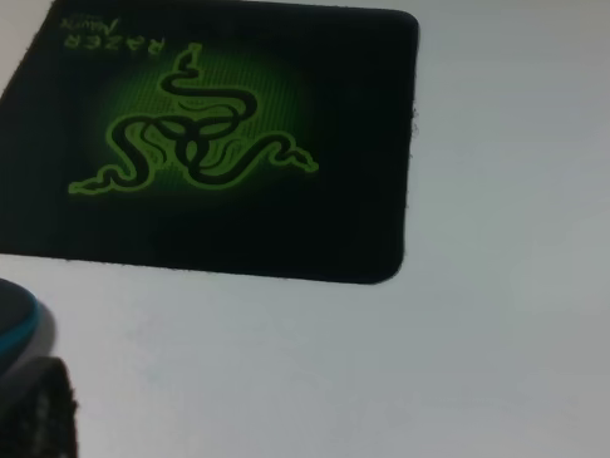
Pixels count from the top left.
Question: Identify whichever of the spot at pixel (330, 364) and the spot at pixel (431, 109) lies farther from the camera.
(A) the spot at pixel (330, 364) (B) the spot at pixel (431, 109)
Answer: B

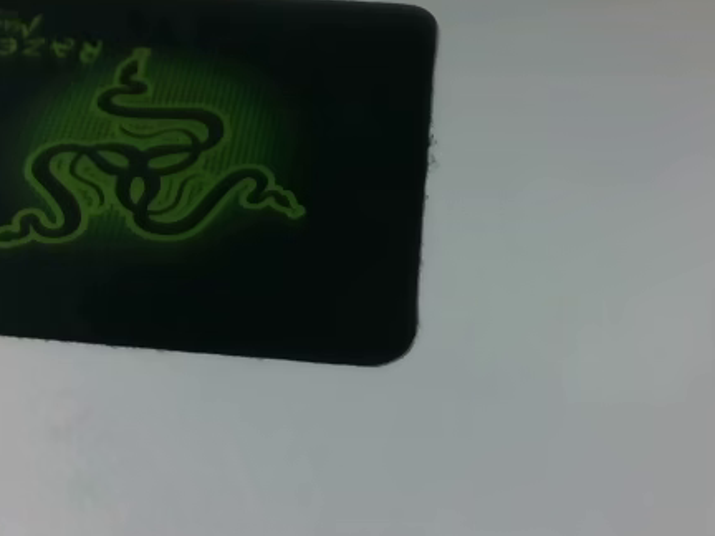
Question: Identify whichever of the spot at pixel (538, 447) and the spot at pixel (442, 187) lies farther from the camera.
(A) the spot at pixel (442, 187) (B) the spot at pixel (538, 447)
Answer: A

